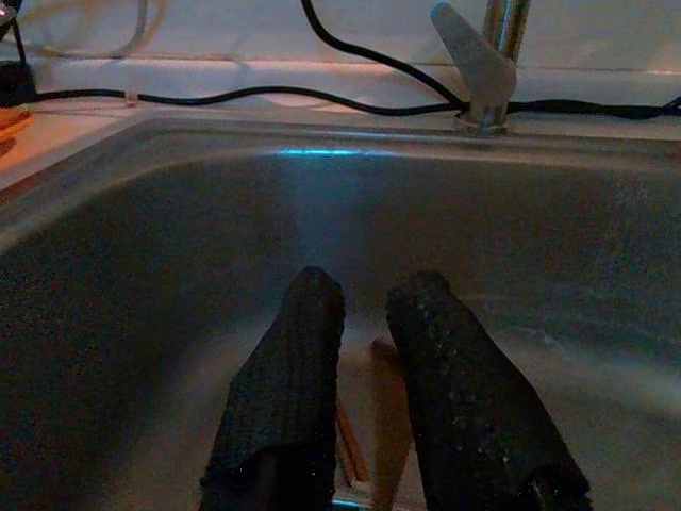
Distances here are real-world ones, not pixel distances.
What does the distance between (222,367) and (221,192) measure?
134 mm

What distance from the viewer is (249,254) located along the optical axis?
0.317m

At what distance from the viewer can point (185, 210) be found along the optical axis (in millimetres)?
281

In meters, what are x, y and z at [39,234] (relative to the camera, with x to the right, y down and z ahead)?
(-0.144, -0.009, 0.203)

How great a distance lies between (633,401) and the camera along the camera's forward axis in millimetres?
326

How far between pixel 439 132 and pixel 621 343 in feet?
0.724

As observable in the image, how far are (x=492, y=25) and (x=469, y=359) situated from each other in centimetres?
29.6

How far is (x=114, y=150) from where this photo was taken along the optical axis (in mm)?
283

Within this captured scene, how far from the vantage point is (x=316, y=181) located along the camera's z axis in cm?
30.6

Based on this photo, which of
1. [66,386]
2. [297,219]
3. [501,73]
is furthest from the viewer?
[297,219]

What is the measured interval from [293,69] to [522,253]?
24.1cm

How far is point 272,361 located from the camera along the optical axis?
68 millimetres

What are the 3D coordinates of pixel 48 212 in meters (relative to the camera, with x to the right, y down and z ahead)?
(-0.147, -0.020, 0.213)

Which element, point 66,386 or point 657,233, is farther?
point 657,233

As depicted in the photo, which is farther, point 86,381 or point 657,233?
point 657,233

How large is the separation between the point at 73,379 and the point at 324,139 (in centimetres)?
21.2

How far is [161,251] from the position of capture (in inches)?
10.73

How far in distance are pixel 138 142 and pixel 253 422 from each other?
0.287m

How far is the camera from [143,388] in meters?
0.277

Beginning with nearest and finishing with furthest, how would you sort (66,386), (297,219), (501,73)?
(66,386)
(501,73)
(297,219)

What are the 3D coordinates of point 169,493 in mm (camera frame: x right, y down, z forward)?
(-105, 149, 261)

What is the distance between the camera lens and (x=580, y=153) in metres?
0.289
